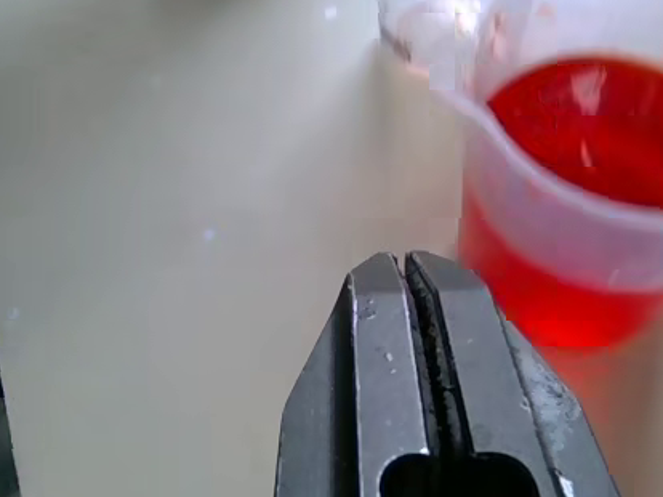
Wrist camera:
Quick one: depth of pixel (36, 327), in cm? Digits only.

24.2

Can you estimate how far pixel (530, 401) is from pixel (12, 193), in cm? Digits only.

26.4

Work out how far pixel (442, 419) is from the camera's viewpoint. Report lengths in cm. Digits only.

6.4

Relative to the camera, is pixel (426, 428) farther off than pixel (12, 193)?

no

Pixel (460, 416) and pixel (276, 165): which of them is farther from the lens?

pixel (276, 165)

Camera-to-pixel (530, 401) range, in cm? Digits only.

6.4

